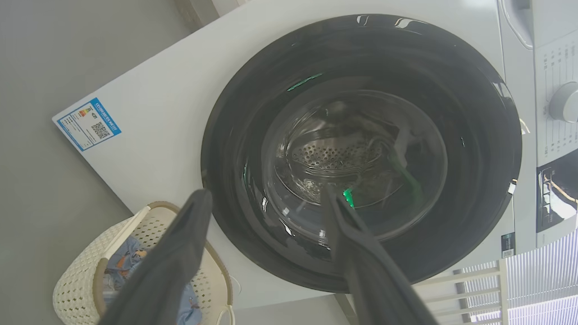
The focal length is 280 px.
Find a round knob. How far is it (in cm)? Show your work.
Position in the image: (569, 102)
Edge pixels: (568, 122), (575, 82)
Size in the image = √((575 − 568)² + (122 − 82)²) = 41 px
True size ≈ 5.6 cm
Depth = focal length × true size / size in the image = 280 × 5.6 / 41 = 38.2 cm
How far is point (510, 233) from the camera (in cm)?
50.0
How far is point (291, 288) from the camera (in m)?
0.641
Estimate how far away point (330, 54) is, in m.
0.357
